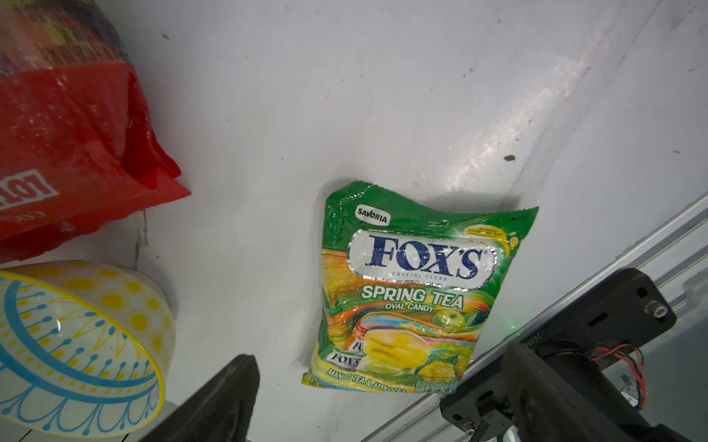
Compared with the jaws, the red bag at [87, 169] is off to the left.
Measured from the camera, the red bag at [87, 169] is 0.100 m away.
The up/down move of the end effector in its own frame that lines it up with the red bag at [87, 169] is 0.061 m up.
